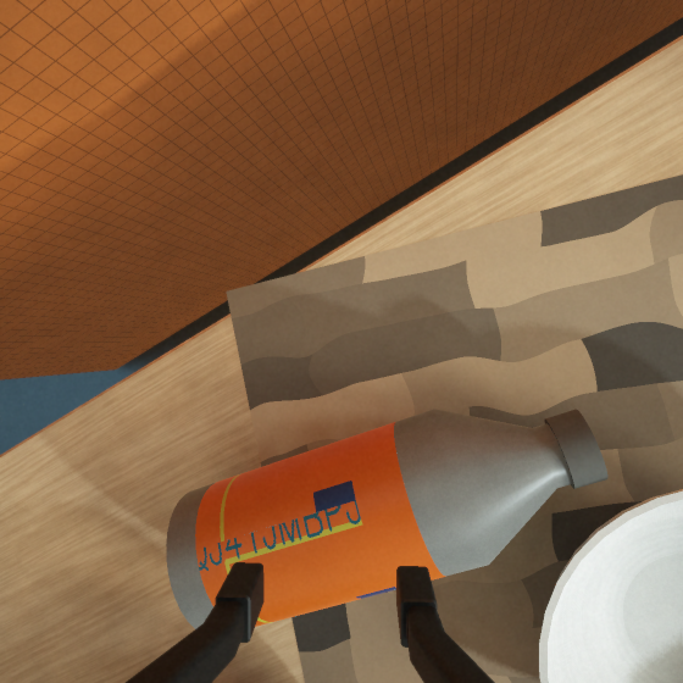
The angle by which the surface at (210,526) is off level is 37°.
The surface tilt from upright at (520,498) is 55°.
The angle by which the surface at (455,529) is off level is 12°.
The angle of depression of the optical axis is 77°.
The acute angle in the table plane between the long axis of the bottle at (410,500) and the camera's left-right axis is 20°.
